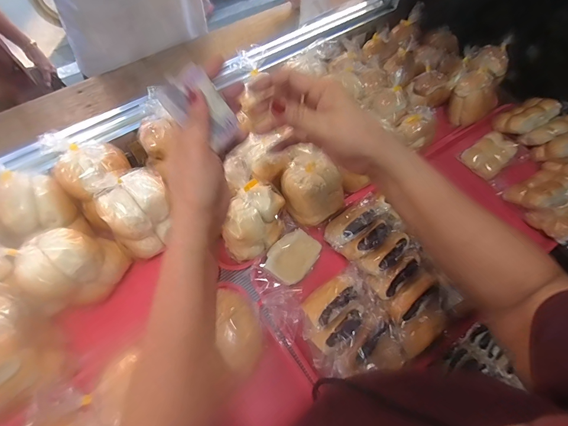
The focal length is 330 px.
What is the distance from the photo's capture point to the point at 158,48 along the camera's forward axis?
0.78 meters

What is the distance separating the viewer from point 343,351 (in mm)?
504

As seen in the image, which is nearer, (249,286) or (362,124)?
(362,124)

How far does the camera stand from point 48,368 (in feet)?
1.55

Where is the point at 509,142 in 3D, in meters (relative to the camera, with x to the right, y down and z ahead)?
(0.502, -0.158, 0.752)

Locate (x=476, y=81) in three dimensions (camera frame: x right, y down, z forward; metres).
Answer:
(0.417, -0.285, 0.731)

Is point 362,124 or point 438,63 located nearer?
point 362,124

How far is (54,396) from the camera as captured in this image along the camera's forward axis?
1.526 feet

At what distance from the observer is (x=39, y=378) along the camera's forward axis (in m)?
0.46

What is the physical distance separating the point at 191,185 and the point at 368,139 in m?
0.16

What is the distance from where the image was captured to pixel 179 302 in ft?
0.93

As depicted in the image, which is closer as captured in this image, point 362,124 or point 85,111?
point 362,124

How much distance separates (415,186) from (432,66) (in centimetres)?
54.8

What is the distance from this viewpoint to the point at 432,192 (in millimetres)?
312

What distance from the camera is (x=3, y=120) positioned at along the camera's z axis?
570 millimetres

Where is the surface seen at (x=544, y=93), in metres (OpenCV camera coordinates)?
(0.951, -0.439, 1.235)

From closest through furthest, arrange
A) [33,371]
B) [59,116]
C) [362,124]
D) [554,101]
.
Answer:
[362,124]
[33,371]
[59,116]
[554,101]

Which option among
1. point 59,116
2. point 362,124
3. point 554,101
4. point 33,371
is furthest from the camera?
point 554,101

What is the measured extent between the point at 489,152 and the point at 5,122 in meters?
0.95

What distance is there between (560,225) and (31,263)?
893 millimetres

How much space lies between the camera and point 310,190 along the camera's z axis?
54.8 cm

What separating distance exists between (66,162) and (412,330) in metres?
0.61
